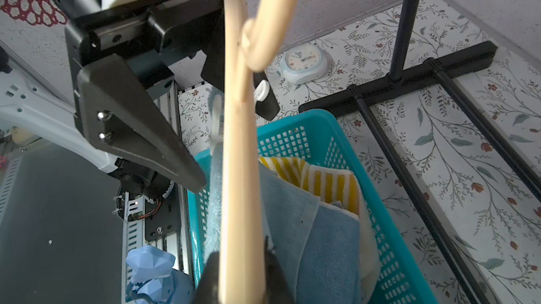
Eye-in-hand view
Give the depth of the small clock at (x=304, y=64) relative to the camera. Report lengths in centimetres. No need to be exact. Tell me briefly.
Seen from the camera, the small clock at (x=304, y=64) lies at a depth of 64 cm.
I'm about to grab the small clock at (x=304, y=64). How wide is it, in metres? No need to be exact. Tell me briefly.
A gripper closing on the small clock at (x=304, y=64) needs an opening of about 0.11 m.
